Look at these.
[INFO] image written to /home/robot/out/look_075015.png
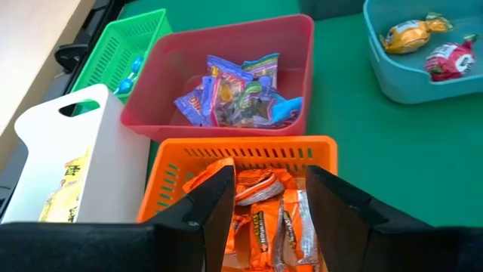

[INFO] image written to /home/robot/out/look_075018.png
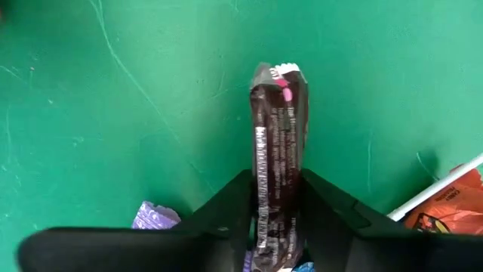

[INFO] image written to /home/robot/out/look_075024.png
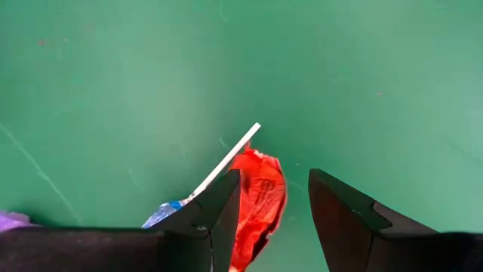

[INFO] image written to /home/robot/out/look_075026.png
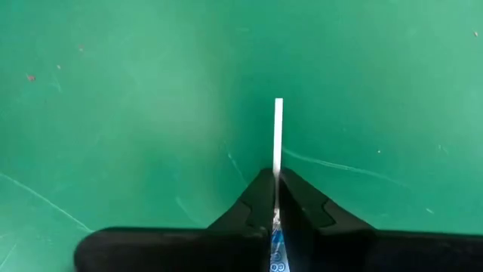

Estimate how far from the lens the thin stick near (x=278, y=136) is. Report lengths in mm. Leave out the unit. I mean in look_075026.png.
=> 107
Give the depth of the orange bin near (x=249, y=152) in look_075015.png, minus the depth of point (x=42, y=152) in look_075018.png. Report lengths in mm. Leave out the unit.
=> 103
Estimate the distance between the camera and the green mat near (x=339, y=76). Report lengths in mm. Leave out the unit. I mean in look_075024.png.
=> 139
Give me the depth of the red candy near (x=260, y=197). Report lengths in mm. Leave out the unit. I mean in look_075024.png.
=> 116
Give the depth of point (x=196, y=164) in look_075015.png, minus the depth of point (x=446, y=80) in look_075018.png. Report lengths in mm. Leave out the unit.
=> 140
